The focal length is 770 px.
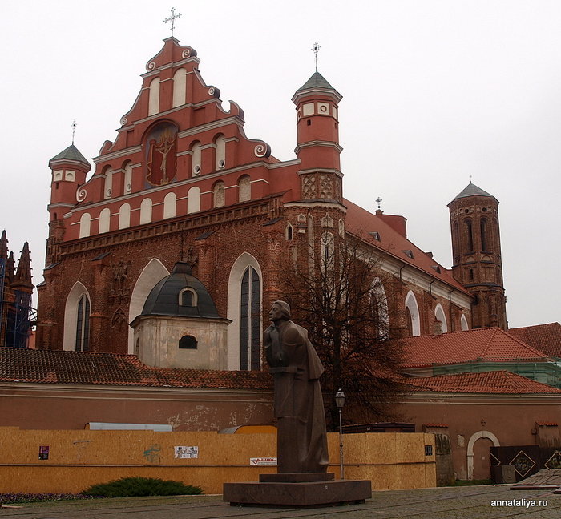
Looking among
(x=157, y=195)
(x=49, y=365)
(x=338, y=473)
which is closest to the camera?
(x=338, y=473)

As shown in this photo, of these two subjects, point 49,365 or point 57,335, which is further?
point 57,335

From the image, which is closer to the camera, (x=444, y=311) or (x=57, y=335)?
(x=57, y=335)

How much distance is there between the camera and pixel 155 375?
25594 millimetres

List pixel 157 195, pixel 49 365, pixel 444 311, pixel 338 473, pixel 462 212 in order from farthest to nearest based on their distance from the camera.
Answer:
pixel 462 212
pixel 444 311
pixel 157 195
pixel 49 365
pixel 338 473

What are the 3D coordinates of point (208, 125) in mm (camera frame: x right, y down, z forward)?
(-3281, -6141, 35094)

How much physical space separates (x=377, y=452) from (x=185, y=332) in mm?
11832

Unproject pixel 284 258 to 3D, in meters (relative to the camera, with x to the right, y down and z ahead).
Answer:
(0.14, -0.05, 30.47)

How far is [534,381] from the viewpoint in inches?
1199

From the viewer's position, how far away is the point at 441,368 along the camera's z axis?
35.1 m

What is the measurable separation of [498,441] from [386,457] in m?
9.69

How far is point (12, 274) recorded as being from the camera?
47.5 metres

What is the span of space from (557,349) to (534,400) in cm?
1349

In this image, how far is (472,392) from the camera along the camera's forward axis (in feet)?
90.8

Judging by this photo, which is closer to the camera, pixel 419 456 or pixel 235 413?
pixel 419 456

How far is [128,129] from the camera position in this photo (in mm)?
38469

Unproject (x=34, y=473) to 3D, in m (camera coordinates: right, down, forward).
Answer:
(-5.68, 4.94, 17.67)

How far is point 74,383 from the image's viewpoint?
23953mm

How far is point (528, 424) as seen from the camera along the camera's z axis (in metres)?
28.1

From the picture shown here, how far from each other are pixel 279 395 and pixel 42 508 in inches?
189

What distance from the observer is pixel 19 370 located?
2409cm

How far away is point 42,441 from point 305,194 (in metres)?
16.6

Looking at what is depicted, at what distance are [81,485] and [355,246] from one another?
52.8 ft
